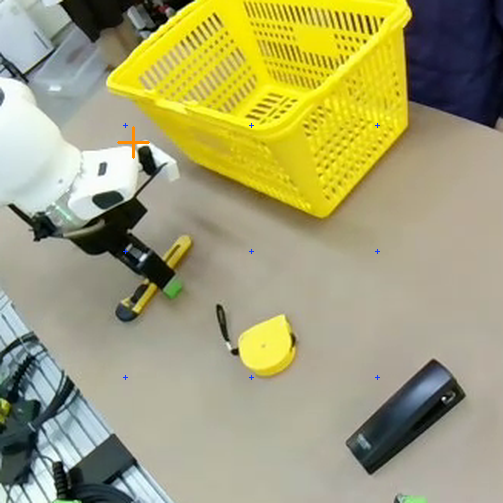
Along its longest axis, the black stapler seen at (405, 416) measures 11.2 centimeters.
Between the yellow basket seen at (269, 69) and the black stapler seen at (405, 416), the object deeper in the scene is the yellow basket.
